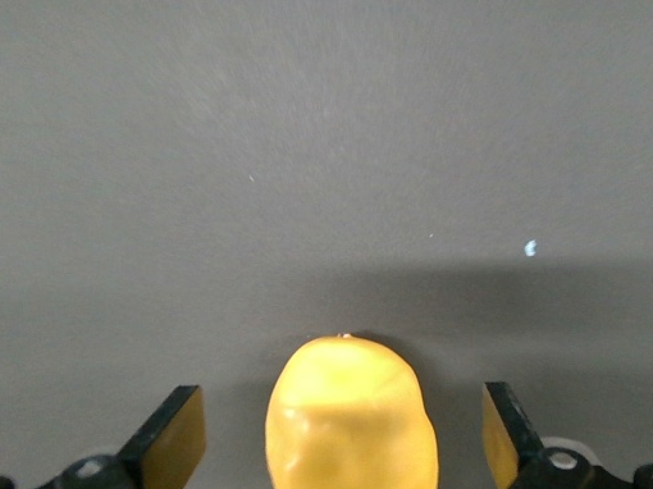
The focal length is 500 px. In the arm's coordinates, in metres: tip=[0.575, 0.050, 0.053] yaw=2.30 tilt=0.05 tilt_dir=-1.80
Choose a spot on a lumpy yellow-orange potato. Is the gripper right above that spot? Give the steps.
Lumpy yellow-orange potato: at (351, 437)
Spot straight below the gripper: (347, 408)
Gap right in the image ≈ 0.001 m
Gap up in the image ≈ -0.009 m
Image right, in the arm's axes = (cos(yaw), sin(yaw)) = (cos(2.30), sin(2.30)) = (-0.666, 0.746)
Image up, in the arm's axes = (-sin(yaw), cos(yaw)) = (-0.746, -0.666)
Move = gap right * image right + gap up * image up = 0.001 * (-0.666, 0.746) + (-0.009) * (-0.746, -0.666) = (0.006, 0.007) m
Goal = tip + move = (0.575, 0.050) + (0.006, 0.007) = (0.581, 0.057) m
Length of the move = sqrt(0.006^2 + 0.007^2) = 0.009 m
Lined up (within 0.02 m)? 0.009 < 0.02, so yes
